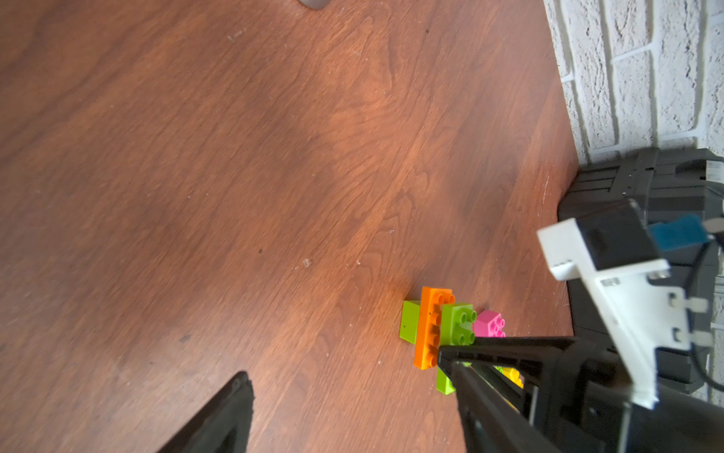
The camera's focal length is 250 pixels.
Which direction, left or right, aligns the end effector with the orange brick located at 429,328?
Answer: right
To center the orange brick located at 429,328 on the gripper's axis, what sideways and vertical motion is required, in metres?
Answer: right by 0.062 and down by 0.076
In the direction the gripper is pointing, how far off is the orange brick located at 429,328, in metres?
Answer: 0.095
